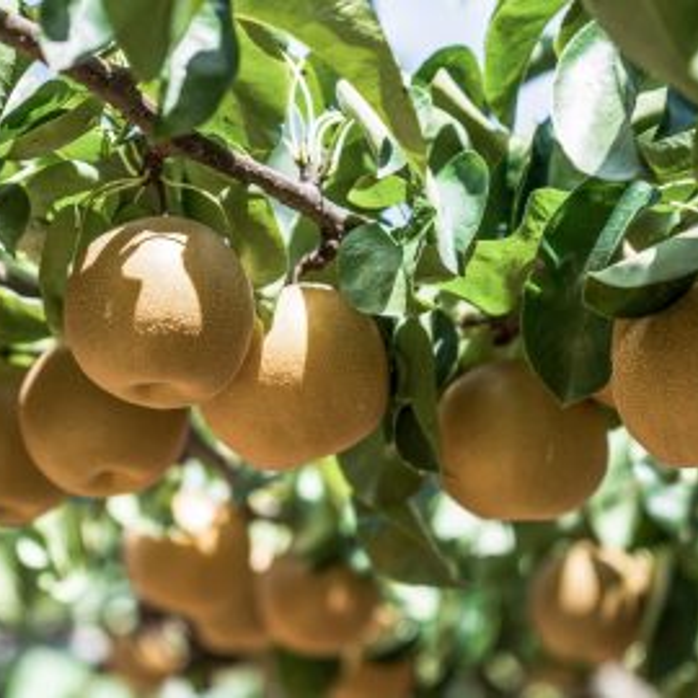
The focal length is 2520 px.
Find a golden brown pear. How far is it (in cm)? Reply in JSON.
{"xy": [158, 314], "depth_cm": 105.1}
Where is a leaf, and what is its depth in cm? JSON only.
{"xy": [562, 288], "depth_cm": 109.3}
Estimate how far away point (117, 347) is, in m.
1.05
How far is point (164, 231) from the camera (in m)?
1.08
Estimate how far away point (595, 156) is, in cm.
102.7
